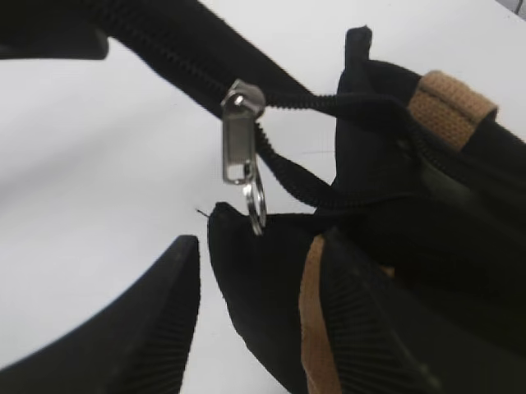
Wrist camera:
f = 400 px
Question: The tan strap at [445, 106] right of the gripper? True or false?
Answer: true

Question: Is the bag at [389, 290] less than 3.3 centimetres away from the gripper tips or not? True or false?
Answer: false

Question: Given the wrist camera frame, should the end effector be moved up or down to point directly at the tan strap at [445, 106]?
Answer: up

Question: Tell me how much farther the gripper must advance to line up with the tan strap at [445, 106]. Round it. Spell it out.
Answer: five centimetres

